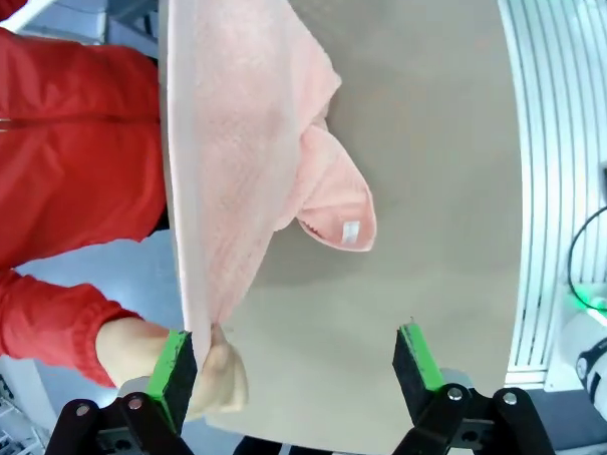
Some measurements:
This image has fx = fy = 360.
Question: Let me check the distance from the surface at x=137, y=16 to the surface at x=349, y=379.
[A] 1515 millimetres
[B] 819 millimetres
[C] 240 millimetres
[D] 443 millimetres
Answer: [A] 1515 millimetres

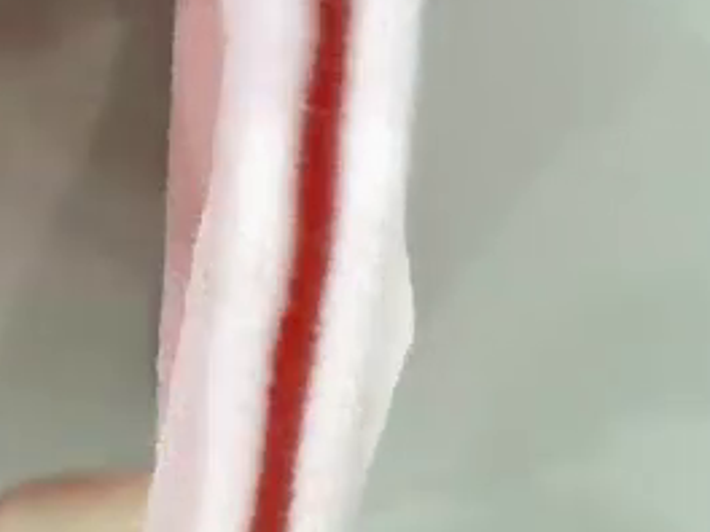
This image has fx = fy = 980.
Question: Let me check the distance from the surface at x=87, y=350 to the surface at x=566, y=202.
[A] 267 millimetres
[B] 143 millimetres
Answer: [A] 267 millimetres

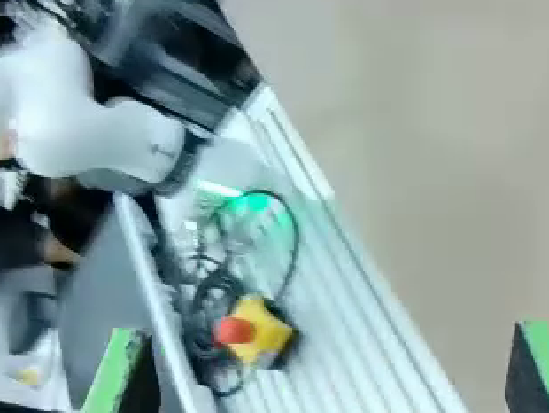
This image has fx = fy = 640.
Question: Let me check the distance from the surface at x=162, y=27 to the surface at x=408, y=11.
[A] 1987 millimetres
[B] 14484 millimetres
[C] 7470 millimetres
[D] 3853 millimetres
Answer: [A] 1987 millimetres

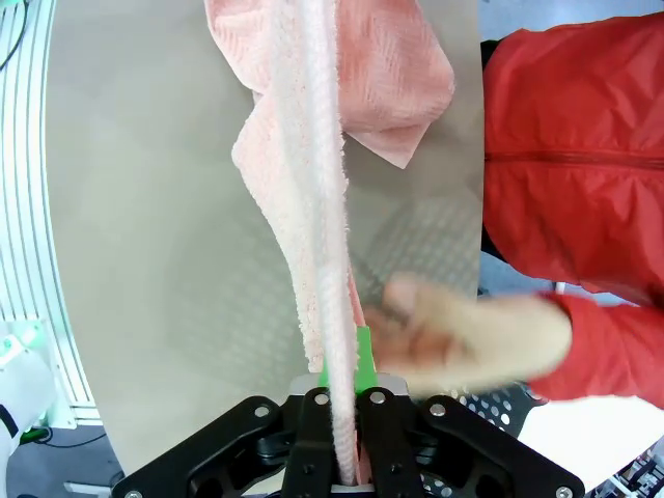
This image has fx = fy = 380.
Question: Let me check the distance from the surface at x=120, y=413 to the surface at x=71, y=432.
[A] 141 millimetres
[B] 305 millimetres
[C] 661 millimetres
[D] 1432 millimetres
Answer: [D] 1432 millimetres

